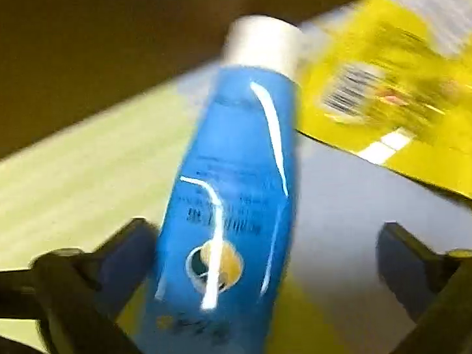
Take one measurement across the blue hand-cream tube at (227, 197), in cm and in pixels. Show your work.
Physical size ≈ 3.9 cm
Opposite edges: (174, 185), (293, 213)
Size in the image = √((293 - 174)² + (213 - 185)²) = 122 px
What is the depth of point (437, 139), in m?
0.171
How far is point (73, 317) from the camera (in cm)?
7.4
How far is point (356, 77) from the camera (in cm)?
18.5
